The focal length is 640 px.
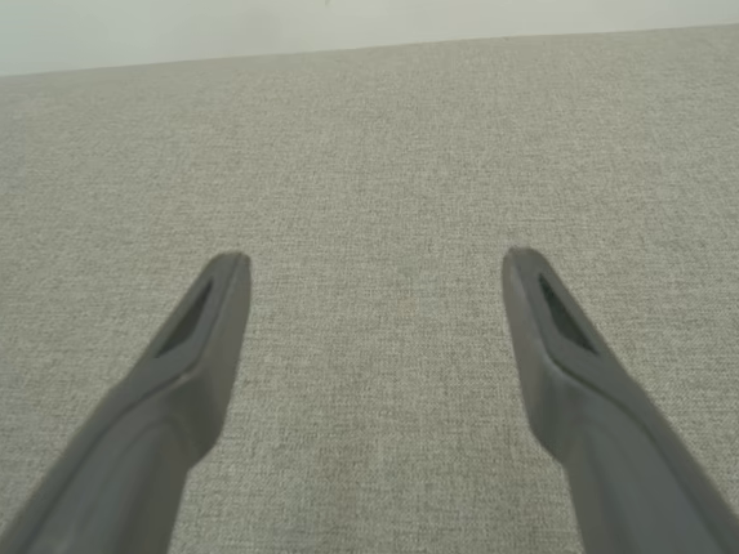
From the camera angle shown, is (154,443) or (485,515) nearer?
(154,443)

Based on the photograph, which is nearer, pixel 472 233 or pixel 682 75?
pixel 472 233

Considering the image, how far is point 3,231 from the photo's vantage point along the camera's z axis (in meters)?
0.29

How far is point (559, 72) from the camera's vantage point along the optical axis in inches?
14.06

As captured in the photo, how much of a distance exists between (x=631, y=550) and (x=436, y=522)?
114mm

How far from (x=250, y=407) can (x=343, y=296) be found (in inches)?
2.06

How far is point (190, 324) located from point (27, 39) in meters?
0.69

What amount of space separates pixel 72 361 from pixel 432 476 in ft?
0.44

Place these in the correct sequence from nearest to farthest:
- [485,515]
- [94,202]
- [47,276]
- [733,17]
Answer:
[485,515]
[47,276]
[94,202]
[733,17]

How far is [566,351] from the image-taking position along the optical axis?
0.09 m

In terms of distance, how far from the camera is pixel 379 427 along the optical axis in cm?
19.2

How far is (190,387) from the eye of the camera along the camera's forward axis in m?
0.08

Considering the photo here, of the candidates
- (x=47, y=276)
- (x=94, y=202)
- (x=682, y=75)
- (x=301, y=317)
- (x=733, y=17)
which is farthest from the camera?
(x=733, y=17)

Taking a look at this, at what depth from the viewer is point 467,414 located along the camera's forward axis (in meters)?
0.19

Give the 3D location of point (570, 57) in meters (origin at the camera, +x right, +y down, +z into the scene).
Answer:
(0.124, -0.137, 0.379)

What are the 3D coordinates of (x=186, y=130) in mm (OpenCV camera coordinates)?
(-100, -81, 345)

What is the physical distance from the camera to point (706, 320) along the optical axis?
0.20 meters

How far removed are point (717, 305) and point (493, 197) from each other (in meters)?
0.10

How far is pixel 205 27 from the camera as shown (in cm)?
62.0

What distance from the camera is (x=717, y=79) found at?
0.33 metres

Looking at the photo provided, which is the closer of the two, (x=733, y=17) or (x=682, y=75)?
(x=682, y=75)

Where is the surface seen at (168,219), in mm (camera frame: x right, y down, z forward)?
(-88, -26, 278)

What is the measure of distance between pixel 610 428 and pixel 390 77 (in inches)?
13.22
